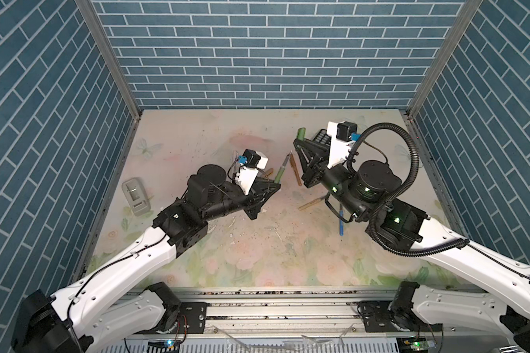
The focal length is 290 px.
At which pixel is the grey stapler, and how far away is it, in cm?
(134, 189), 96.9 cm
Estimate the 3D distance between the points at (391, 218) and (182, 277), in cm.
60.9
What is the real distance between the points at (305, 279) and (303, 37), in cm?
77.1
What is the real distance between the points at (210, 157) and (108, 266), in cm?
64.8
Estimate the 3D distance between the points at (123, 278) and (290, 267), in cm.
51.3
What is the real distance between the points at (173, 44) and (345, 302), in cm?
97.9
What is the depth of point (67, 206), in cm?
82.7
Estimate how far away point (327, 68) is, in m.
1.098
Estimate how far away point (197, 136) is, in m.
1.157
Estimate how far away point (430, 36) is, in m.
1.009
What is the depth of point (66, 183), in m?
0.828
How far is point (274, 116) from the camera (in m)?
1.235
